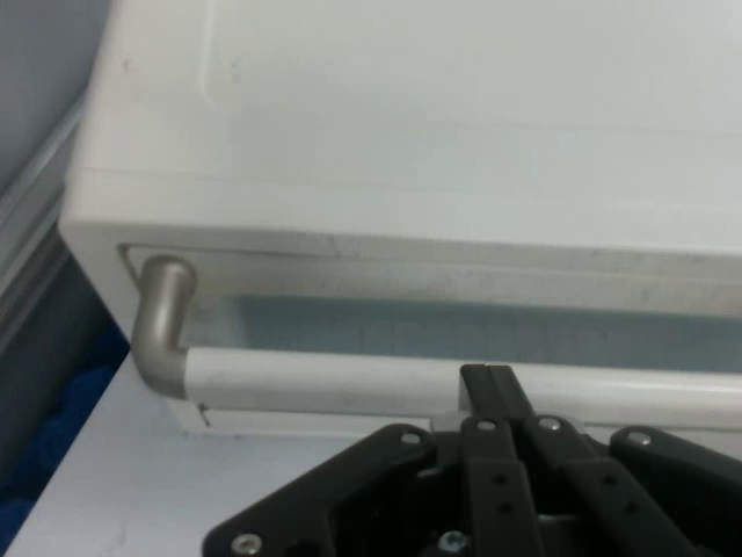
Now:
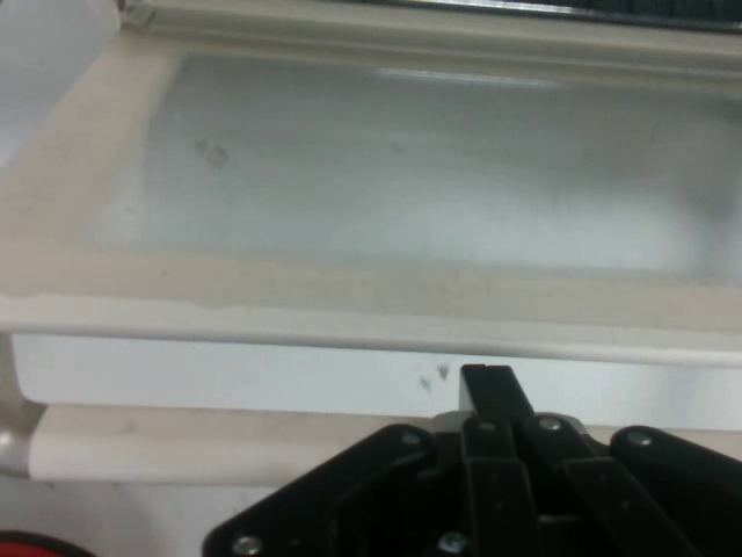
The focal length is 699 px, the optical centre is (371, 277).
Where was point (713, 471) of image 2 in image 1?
on the gripper
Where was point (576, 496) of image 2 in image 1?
on the gripper
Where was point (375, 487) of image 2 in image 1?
on the gripper
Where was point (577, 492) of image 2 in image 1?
on the gripper
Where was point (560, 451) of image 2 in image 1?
on the gripper
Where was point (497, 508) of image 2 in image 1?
on the gripper
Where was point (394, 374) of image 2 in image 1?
out of view
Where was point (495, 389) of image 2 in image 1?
on the gripper
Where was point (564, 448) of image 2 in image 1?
on the gripper
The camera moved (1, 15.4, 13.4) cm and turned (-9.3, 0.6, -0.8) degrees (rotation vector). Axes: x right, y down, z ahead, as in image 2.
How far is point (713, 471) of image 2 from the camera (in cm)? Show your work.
Match in image 1: it moves with the camera, so can't triangulate
Depth ≈ 12.4 cm
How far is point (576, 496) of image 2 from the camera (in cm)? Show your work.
Match in image 1: it moves with the camera, so can't triangulate
Depth ≈ 11.0 cm
